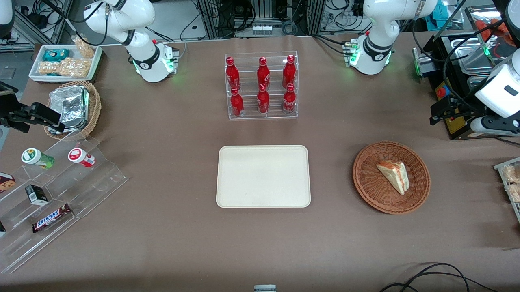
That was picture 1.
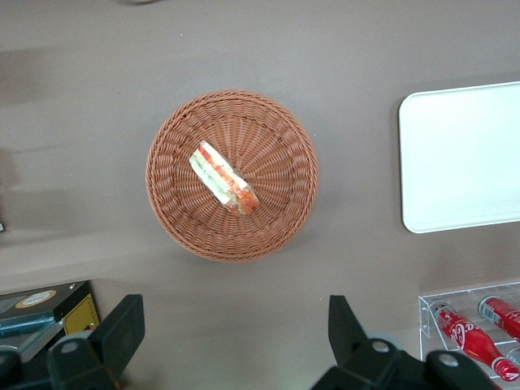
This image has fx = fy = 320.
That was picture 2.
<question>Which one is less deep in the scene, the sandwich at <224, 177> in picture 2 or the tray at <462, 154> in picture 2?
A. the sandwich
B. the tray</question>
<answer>A</answer>
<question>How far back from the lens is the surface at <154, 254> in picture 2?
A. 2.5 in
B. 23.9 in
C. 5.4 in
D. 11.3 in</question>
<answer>B</answer>
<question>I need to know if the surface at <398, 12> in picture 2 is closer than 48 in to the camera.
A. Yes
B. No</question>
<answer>A</answer>
